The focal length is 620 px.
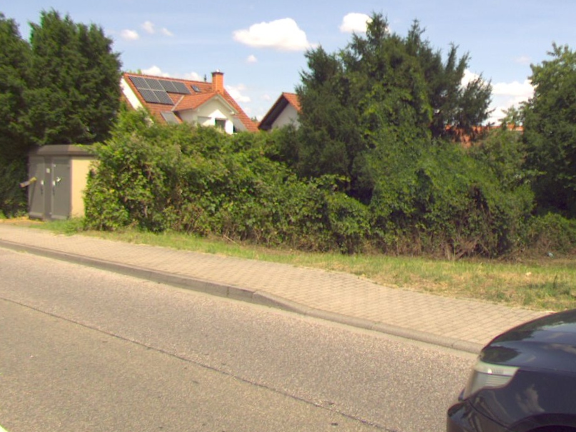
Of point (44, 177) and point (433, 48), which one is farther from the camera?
point (433, 48)

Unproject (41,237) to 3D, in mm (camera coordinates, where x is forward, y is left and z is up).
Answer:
(15864, 5605, -422)

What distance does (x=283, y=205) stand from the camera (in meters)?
18.3

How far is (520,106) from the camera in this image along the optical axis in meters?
31.6

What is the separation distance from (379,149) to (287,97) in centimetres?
3184

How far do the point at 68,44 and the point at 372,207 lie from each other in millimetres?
10479

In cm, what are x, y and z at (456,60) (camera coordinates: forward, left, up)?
(2291, -643, 576)

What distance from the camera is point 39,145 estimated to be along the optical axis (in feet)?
66.2

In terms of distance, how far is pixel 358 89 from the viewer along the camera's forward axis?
66.9 ft

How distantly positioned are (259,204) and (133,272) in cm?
829

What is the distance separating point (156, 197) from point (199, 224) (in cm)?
126

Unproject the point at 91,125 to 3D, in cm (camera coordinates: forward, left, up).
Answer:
(2093, 606, 283)

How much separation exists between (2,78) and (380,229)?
11.9 metres

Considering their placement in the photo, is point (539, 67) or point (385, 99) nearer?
point (385, 99)

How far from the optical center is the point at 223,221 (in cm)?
1723

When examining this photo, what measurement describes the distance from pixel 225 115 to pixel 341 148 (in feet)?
83.6

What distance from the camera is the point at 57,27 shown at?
788 inches

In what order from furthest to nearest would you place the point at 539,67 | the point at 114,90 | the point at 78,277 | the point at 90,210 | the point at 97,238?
the point at 539,67
the point at 114,90
the point at 90,210
the point at 97,238
the point at 78,277

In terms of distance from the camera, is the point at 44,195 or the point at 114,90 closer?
the point at 44,195

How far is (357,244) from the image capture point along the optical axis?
19.0m

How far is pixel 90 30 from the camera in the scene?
66.1 feet

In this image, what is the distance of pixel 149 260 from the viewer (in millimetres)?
11062

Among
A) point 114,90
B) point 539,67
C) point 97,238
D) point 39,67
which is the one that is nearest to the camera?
point 97,238
